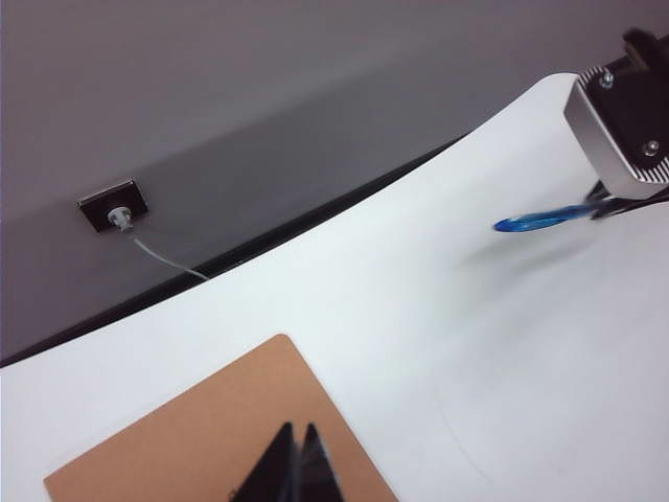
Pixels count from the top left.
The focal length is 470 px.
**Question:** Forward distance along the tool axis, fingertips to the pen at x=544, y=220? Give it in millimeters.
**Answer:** 236 mm

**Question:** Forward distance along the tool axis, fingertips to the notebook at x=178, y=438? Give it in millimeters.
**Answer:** 158 mm

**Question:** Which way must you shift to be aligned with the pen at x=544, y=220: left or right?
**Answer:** right

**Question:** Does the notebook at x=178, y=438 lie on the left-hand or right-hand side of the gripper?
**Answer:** left

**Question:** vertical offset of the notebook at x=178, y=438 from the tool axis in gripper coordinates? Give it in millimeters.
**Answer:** down by 190 mm

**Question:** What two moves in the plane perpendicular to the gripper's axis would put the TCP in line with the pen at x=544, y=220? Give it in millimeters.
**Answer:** right by 146 mm; down by 61 mm

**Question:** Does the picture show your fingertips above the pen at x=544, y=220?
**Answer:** no

